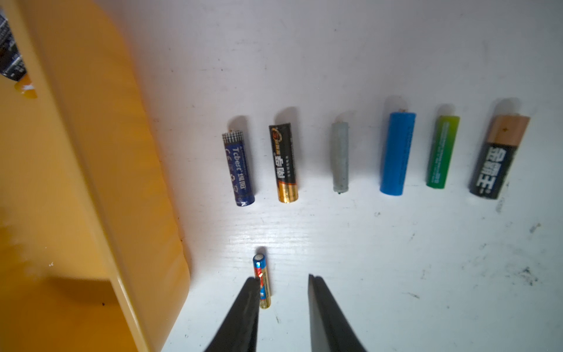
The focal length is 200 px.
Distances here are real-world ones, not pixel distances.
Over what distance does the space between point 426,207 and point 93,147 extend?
195 mm

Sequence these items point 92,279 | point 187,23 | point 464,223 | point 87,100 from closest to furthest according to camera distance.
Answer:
point 87,100
point 187,23
point 464,223
point 92,279

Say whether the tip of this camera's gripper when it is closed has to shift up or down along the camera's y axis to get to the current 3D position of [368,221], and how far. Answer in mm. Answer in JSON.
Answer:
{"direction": "up", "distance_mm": 19}

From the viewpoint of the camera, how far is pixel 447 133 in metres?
0.119

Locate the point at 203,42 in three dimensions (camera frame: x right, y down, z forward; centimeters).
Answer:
(-4.8, -7.6, 12.1)

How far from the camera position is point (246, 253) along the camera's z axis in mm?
157

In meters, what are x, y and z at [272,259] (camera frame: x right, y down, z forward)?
(-0.007, 0.063, 0.157)

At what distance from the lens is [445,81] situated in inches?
4.68

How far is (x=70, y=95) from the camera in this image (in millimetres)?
78

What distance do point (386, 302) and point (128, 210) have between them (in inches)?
7.59

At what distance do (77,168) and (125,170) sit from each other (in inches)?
1.01

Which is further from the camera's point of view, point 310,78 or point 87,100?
point 310,78

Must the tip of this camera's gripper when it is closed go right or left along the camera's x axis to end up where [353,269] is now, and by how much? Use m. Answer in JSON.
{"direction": "right", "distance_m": 0.056}

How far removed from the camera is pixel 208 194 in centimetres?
14.7

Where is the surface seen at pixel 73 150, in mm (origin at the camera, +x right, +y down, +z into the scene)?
(-81, -9, 76)

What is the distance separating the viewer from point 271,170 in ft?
0.458

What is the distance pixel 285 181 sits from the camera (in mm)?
128

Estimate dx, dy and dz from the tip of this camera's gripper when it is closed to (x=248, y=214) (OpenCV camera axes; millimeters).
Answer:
(-25, -22, 54)

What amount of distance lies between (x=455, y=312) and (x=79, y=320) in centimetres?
31.6

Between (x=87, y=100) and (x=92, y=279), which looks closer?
(x=87, y=100)

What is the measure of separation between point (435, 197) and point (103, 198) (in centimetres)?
19.3

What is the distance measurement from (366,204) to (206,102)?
5.04 inches

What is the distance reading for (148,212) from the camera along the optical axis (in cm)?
11.9

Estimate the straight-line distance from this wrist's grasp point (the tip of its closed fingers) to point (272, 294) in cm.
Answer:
8.4

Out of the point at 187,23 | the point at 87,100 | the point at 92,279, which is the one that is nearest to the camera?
the point at 87,100

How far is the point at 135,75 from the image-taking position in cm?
12.8
